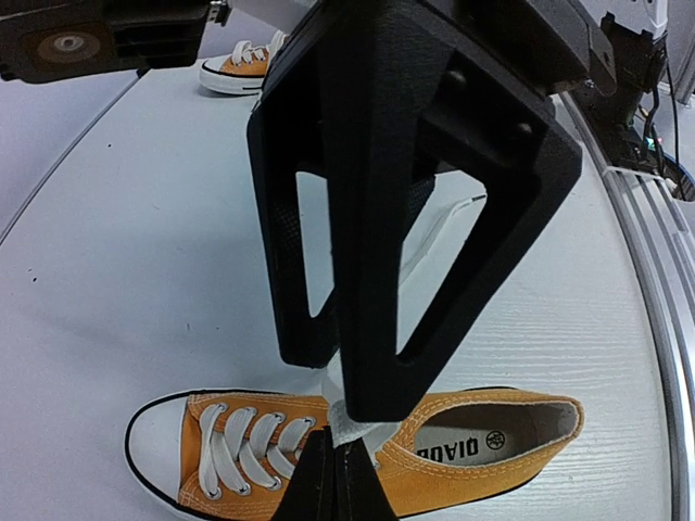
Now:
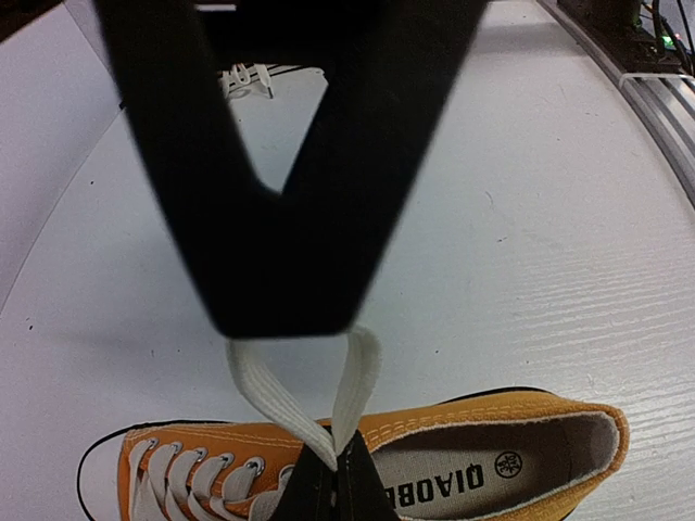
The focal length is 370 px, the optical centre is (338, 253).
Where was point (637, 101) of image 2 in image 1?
[614, 190]
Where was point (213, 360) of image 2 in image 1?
[253, 341]
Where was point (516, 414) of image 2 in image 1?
[518, 397]
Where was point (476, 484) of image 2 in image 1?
[472, 452]
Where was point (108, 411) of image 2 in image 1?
[134, 376]
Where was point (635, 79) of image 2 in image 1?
[616, 172]
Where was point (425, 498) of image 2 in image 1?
[436, 460]
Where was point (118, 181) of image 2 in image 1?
[142, 153]
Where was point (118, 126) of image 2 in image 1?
[138, 94]
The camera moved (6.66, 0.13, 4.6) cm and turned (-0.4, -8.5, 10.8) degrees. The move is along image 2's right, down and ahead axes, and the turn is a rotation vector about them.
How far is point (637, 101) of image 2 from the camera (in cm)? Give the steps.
In image 1: (614, 190)
Lens distortion: too large to triangulate
Estimated depth ~ 22.3 cm
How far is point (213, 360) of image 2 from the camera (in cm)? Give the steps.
In image 1: (253, 341)
Lens distortion: too large to triangulate
Estimated depth ~ 21.0 cm
